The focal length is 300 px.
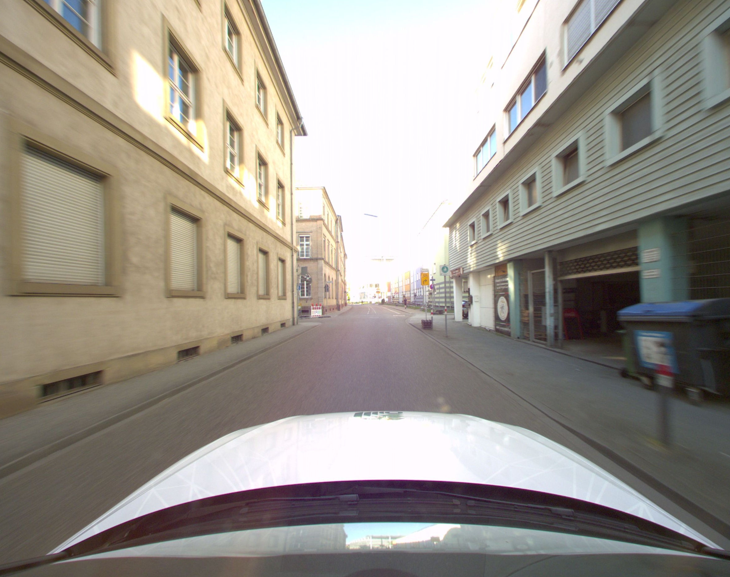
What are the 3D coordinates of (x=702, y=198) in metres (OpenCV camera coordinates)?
(5.23, -1.37, 4.51)

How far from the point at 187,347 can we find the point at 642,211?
10.5 meters

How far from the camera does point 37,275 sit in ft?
15.2

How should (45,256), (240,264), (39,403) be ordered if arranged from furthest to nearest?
(240,264)
(45,256)
(39,403)

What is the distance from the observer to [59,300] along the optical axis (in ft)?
15.6

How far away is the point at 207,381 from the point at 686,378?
8352 millimetres

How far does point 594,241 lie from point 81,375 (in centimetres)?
1118

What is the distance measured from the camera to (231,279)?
35.5 ft

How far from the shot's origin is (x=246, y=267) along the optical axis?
11.7m

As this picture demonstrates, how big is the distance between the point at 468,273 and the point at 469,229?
237 cm

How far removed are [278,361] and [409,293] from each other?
2270 inches

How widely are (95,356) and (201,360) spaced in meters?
3.23

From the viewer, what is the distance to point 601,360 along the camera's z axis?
24.6 feet

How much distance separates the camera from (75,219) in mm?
5288

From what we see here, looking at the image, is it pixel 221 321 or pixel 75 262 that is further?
pixel 221 321

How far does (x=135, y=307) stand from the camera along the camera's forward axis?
20.4 feet

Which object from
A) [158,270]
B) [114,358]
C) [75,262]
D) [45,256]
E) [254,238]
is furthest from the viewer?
[254,238]

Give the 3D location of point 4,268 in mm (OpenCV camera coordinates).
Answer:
(-4783, -258, 4145)

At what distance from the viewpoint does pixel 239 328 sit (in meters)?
10.9

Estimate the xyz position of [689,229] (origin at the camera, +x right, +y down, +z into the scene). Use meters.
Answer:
(6.28, -1.13, 5.64)

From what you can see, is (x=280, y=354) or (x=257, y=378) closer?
(x=257, y=378)

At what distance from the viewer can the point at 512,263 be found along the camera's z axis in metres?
11.4

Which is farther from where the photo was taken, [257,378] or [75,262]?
[257,378]
